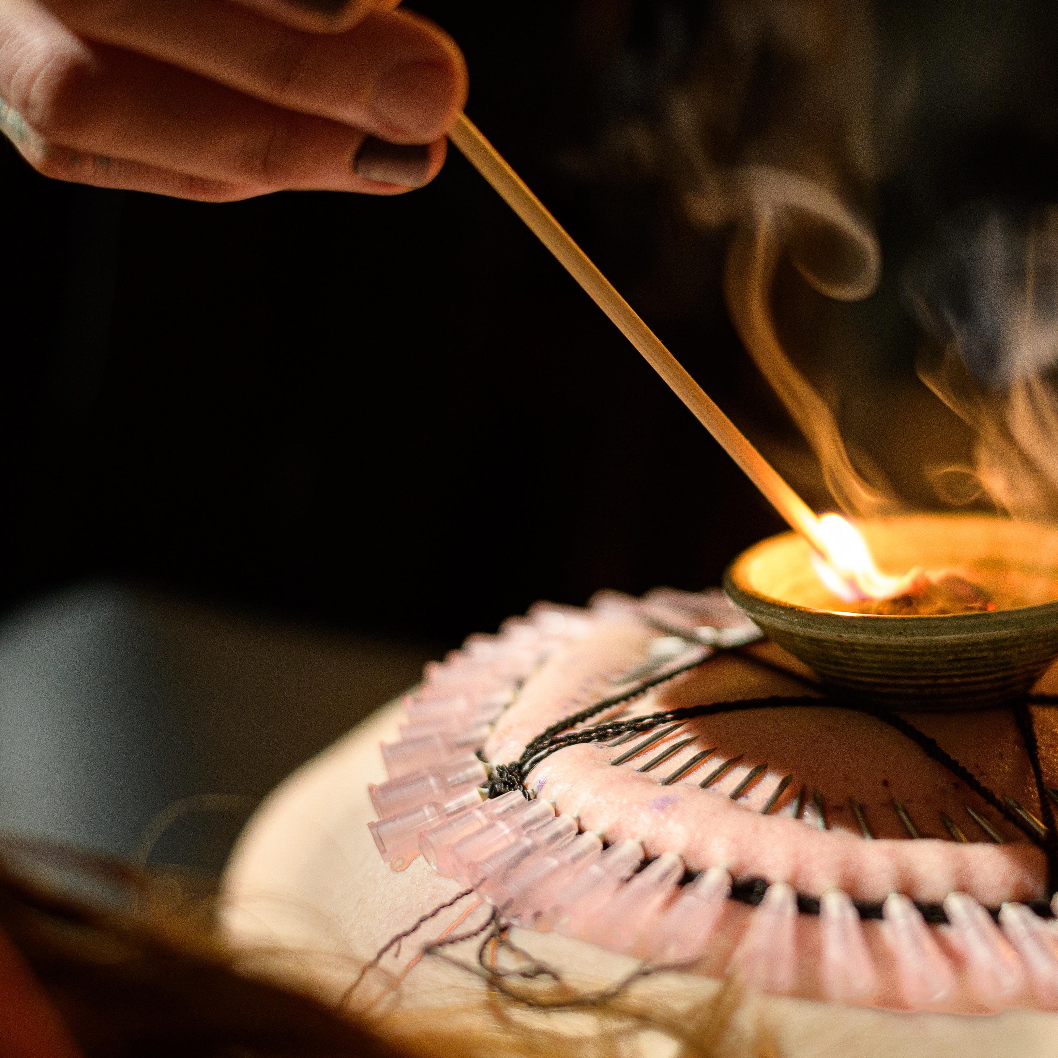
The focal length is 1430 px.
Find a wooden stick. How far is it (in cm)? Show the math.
Position in the image: (632, 330)
Edges: (455, 126), (822, 552)
Size in the image = sqrt((822 - 455)^2 + (552 - 126)^2) = 562 px
Real size: about 8.7 cm
Depth = focal length * real size / size in the image = 1430 * 8.7 / 562 = 22.1 cm
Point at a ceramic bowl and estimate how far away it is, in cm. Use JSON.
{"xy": [951, 643], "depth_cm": 20.4}
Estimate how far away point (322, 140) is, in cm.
21.5
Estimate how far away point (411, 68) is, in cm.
20.0
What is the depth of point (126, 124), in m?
0.21
